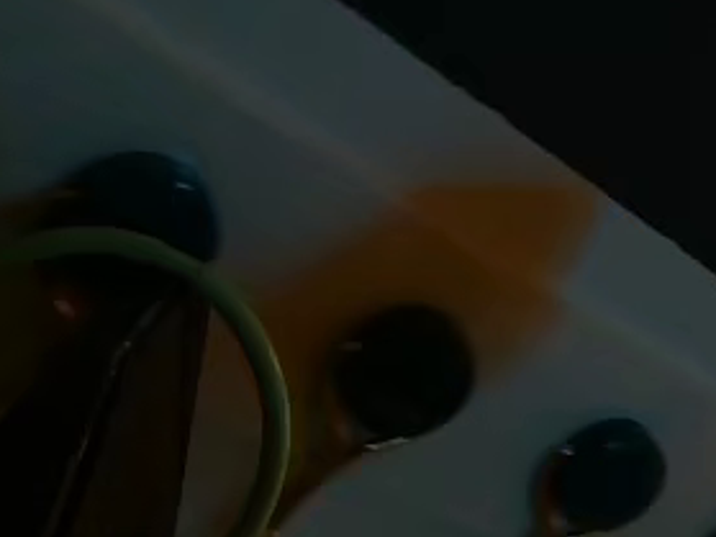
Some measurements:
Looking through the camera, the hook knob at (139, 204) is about 0.122 meters away.
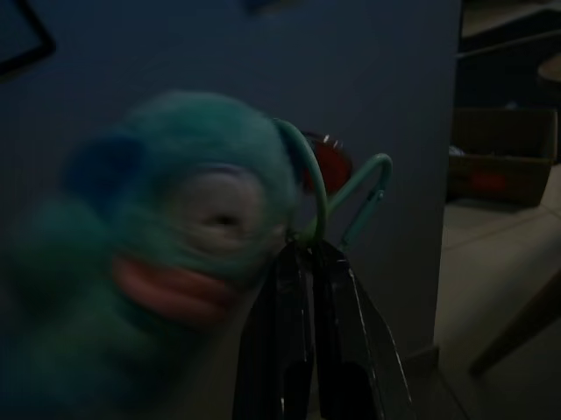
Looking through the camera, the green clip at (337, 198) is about 0.115 meters away.
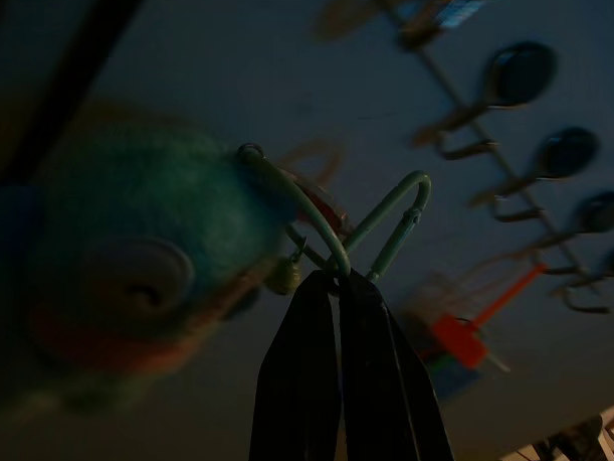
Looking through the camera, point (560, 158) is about 0.163 meters away.
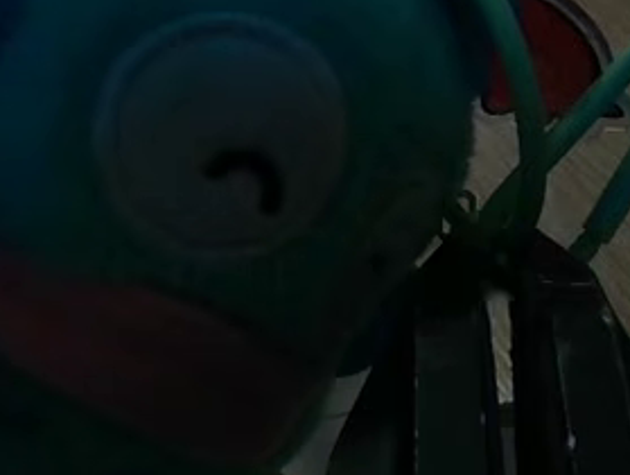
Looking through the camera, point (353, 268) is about 0.093 meters away.
